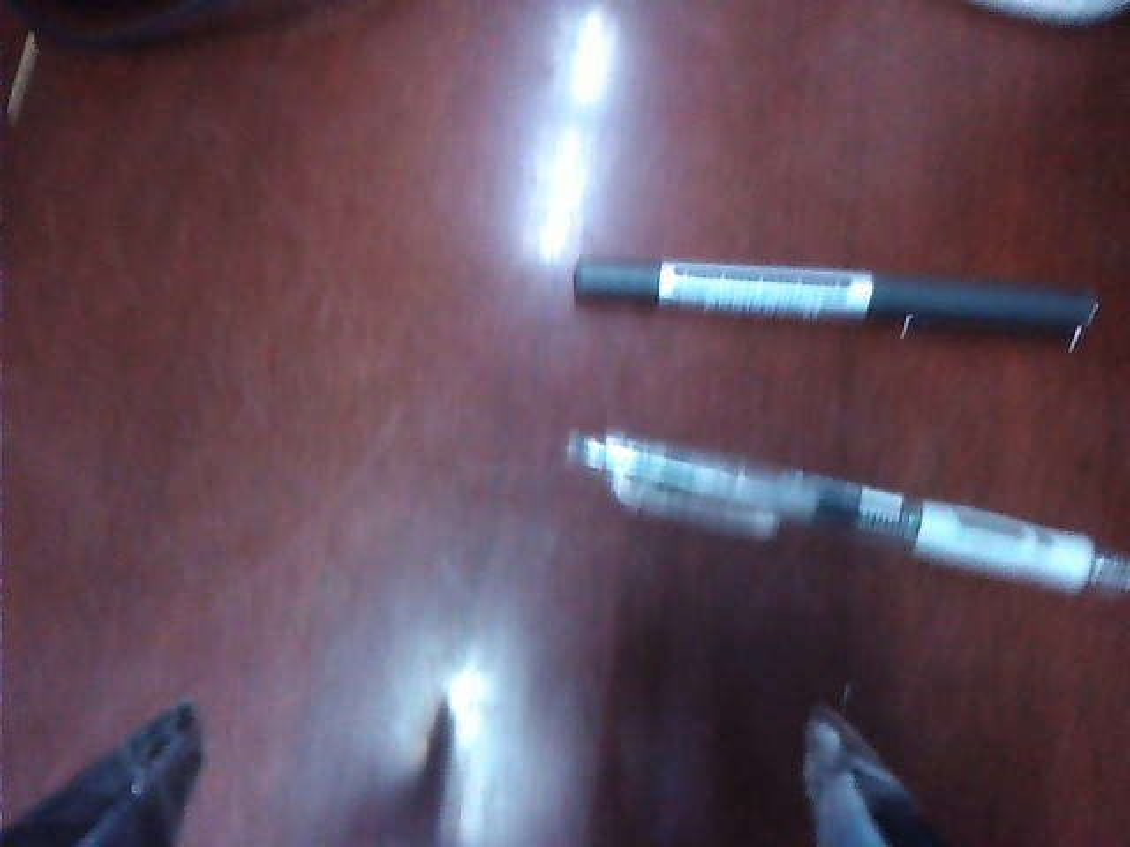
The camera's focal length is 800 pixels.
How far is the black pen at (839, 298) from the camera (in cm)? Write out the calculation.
True size: about 13.6 cm
Edges: (574, 274), (1089, 321)
Apparent size = sqrt((1089 - 574)^2 + (321 - 274)^2) = 517 px
Distance = focal length * true size / apparent size = 800 * 13.6 / 517 = 21.0 cm
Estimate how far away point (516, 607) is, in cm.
19.6
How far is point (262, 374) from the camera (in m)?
0.216
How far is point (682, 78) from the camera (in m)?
0.243
